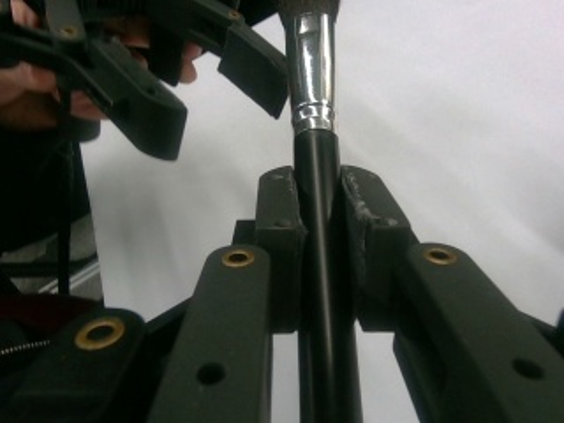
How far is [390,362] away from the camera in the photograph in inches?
7.03

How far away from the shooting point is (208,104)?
40.3 cm

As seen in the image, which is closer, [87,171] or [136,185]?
[136,185]

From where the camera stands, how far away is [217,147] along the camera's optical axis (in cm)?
34.8

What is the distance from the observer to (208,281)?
0.225 ft

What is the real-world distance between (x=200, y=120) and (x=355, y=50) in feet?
0.55

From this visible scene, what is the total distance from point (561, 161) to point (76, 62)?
0.24 m

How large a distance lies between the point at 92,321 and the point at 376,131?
0.853 ft

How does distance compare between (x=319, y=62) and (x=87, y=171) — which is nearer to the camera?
(x=319, y=62)

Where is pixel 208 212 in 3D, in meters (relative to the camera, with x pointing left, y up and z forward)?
(0.056, -0.001, 0.297)

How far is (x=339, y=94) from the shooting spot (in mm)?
335

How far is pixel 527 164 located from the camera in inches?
8.70

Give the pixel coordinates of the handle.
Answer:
[318, 177]

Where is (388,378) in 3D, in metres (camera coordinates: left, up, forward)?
(-0.049, -0.077, 0.174)

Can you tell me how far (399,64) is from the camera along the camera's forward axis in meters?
0.33

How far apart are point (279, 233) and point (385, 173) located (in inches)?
7.62

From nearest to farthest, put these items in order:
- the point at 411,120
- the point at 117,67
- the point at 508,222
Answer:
1. the point at 117,67
2. the point at 508,222
3. the point at 411,120

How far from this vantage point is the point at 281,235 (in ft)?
0.26
